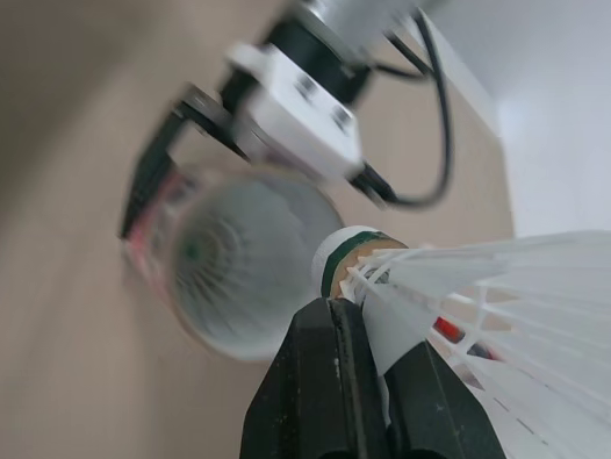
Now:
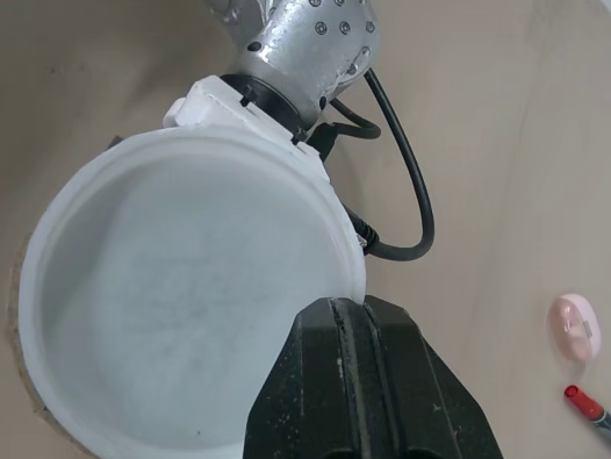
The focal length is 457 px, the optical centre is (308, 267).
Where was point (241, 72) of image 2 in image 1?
moved
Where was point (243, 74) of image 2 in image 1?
moved
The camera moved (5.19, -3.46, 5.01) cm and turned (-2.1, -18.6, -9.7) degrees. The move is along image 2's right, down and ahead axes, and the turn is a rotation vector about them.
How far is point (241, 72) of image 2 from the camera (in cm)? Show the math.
Same point in image 1: it moved, so can't triangulate
Estimated depth: about 18.6 cm
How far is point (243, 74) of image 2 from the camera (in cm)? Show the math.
Same point in image 1: it moved, so can't triangulate
Estimated depth: about 18.4 cm
